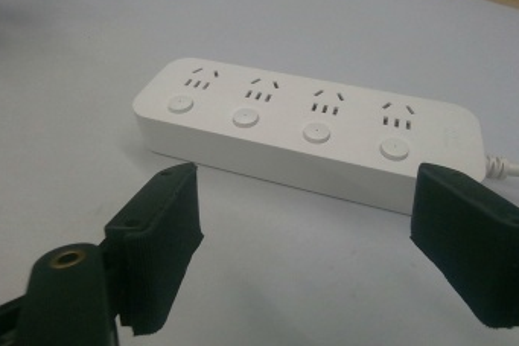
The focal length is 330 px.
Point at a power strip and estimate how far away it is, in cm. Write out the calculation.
Position in the image: (329, 137)
Opposite edges: (135, 106), (484, 168)
Span in pixels = sqrt((484 - 135)^2 + (168 - 106)^2) = 354 px
Real span: about 19.5 cm
Distance = focal length * real span / span in pixels = 330 * 19.5 / 354 = 18.2 cm
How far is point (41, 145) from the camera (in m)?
0.219
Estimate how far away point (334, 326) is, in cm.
14.6
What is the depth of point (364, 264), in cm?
16.6
